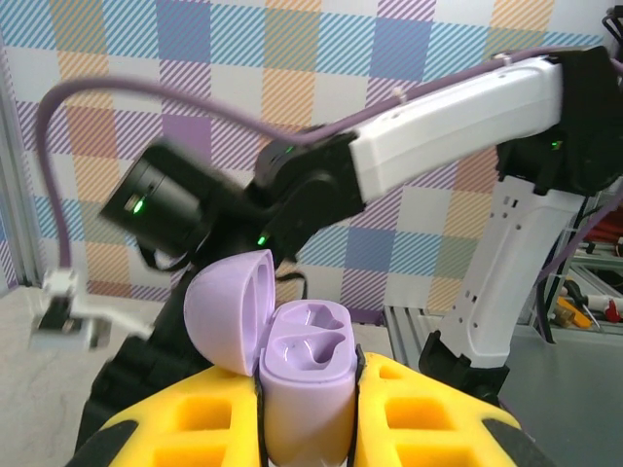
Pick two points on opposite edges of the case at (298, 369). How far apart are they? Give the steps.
Actual size ≈ 4.5 cm
Endpoints: (224, 259), (349, 444)
Apparent size = √((349 - 224)² + (444 - 259)²) = 223 px
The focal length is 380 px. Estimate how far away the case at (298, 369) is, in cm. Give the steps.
Depth = focal length · actual size / apparent size = 380 · 4.5 / 223 = 7.7 cm
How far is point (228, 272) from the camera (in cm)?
7.7
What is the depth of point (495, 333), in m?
0.387
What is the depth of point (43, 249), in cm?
78.4
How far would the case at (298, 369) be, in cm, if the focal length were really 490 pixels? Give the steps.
Depth = focal length · actual size / apparent size = 490 · 4.5 / 223 = 9.9 cm
